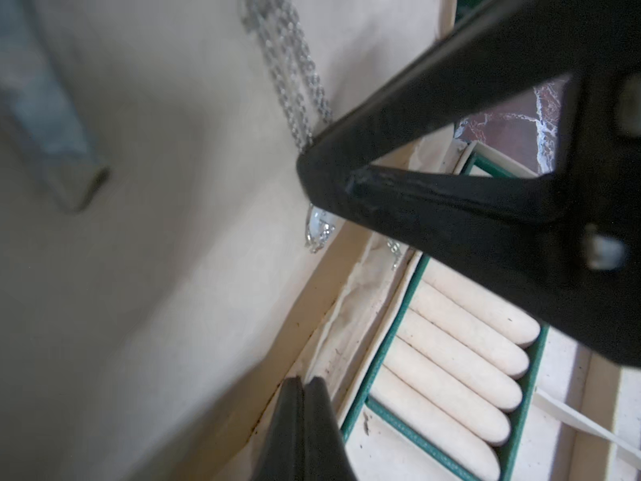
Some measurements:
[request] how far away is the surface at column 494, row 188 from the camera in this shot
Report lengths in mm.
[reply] Close to 74 mm.
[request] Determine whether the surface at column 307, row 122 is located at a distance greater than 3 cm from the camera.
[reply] Yes
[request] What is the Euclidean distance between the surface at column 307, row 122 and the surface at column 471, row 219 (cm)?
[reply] roughly 4.8 cm
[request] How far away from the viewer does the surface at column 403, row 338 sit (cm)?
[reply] Roughly 14.5 cm from the viewpoint.
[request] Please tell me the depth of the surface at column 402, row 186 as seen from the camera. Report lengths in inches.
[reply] Depth: 2.9 in.
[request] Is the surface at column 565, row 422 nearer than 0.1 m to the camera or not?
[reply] No
